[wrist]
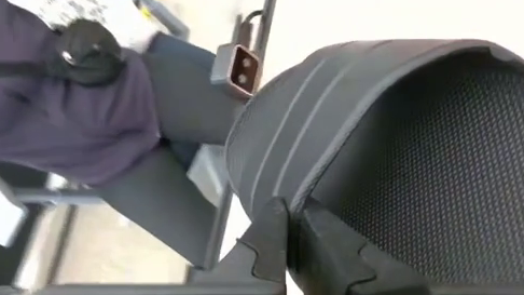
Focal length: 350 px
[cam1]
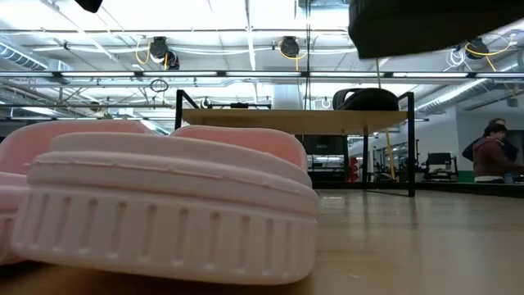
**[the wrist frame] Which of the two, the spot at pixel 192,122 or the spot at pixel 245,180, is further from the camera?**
spot at pixel 192,122

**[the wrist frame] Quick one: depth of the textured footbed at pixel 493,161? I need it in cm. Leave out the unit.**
13.8

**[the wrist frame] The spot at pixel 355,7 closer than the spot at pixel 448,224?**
No.

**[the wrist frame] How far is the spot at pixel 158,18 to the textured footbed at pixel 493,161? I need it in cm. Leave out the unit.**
105.3

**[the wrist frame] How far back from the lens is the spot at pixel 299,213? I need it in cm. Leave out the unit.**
9.3

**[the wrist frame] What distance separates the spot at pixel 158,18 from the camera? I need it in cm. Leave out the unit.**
103.0

